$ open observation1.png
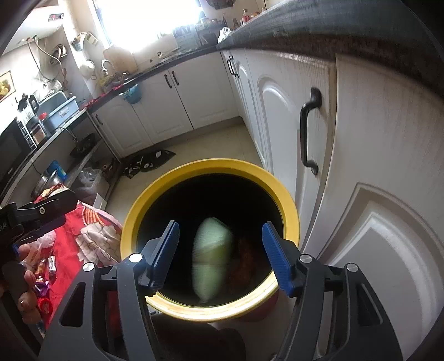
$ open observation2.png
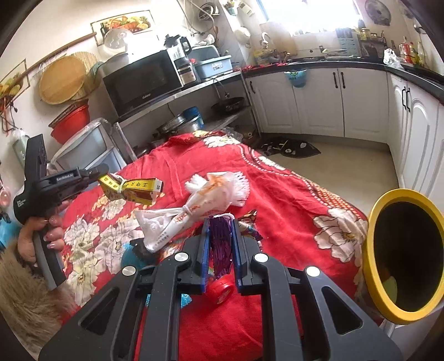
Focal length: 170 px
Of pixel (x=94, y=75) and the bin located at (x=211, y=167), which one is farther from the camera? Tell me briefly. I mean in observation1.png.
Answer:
pixel (x=94, y=75)
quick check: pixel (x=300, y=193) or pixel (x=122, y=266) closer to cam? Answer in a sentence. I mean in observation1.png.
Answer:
That would be pixel (x=122, y=266).
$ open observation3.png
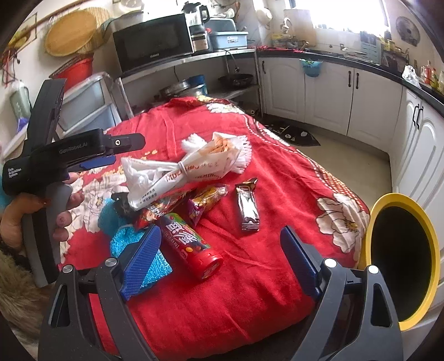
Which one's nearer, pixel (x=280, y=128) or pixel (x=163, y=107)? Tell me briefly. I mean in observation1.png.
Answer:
Pixel (x=280, y=128), it seems.
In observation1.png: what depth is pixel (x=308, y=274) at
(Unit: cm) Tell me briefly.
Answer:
Somewhere near 6.2 centimetres.
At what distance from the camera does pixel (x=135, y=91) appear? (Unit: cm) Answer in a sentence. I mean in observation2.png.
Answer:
The camera is 72.5 centimetres from pixel (x=135, y=91).
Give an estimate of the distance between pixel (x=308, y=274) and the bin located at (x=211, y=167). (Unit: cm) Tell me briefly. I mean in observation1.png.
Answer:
Looks like 27.1 centimetres.
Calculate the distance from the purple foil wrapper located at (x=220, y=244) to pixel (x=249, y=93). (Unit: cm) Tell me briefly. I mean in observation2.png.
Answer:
About 161.1 centimetres apart.
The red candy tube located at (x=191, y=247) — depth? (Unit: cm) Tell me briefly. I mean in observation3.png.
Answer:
Maybe 16.2 centimetres.
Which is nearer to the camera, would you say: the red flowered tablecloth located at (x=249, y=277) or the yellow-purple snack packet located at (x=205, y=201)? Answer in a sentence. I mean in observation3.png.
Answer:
It looks like the red flowered tablecloth is nearer.
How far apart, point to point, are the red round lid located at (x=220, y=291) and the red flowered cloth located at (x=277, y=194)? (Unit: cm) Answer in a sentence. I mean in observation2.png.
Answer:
It comes to 19.2 centimetres.
